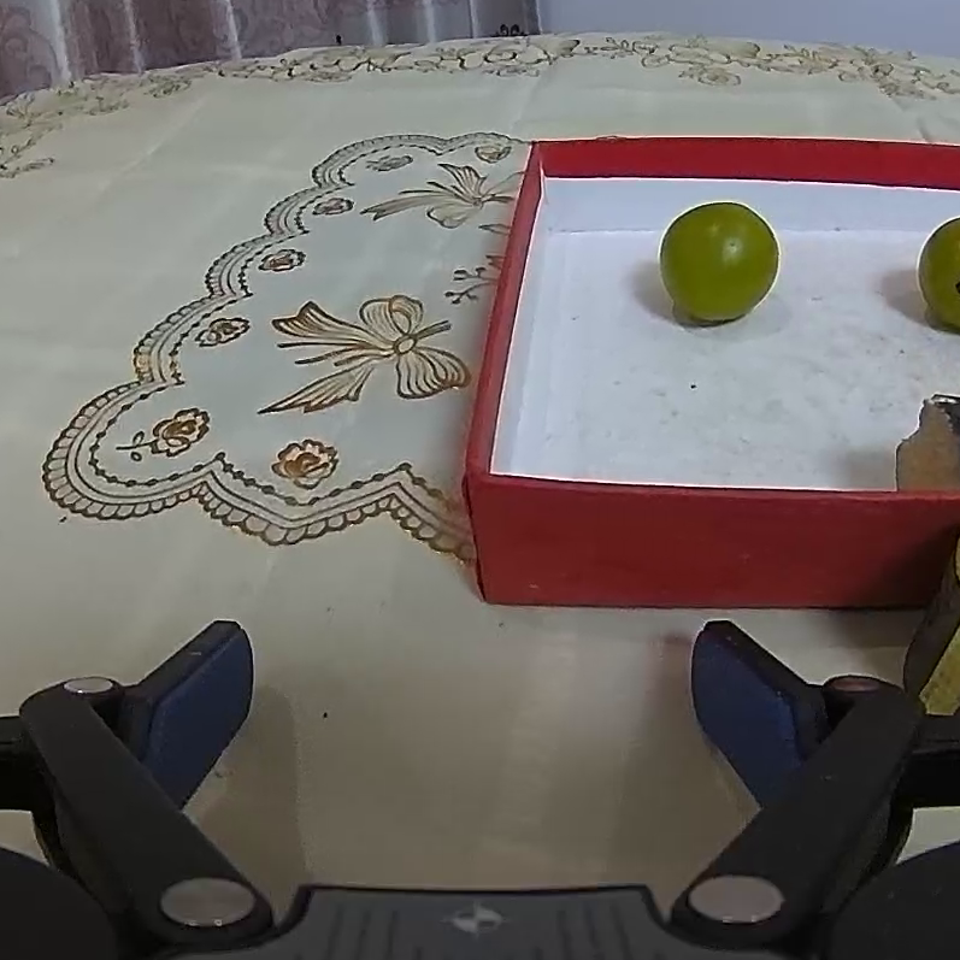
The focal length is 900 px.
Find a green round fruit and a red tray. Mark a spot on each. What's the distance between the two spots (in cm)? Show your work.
Green round fruit: at (719, 252), depth: about 24.3 cm
Red tray: at (552, 541), depth: about 16.7 cm
Difference across the image: about 8.8 cm
Depth difference = 24.3 - 16.7 = 7.6 cm
Straight-line distance = sqrt(difference across the image^2 + depth difference^2) = sqrt(8.8^2 + 7.6^2) = 11.6 cm
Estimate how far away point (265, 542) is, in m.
0.203
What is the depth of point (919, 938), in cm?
5.2
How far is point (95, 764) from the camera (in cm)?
7.7
